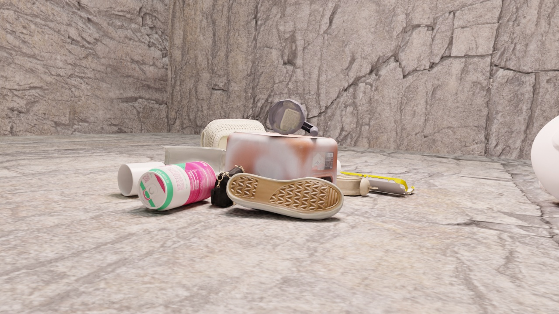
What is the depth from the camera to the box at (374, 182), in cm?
114.8
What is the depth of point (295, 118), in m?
0.887
